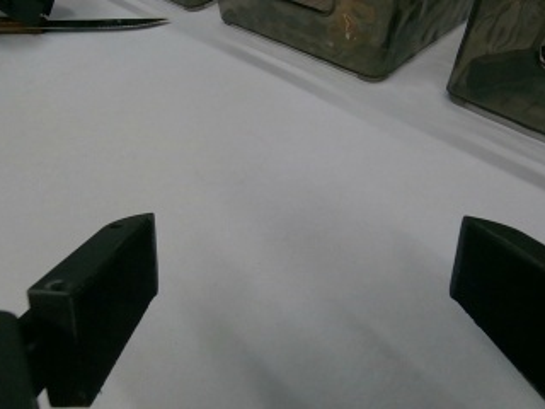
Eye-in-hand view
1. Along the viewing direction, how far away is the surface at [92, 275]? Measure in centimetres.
roughly 6.6 centimetres
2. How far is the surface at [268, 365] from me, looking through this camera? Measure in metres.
roughly 0.123 metres
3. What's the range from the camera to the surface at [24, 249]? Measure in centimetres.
roughly 16.3 centimetres
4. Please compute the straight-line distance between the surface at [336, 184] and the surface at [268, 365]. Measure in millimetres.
roughly 85 millimetres
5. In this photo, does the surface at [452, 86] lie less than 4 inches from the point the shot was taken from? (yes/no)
no
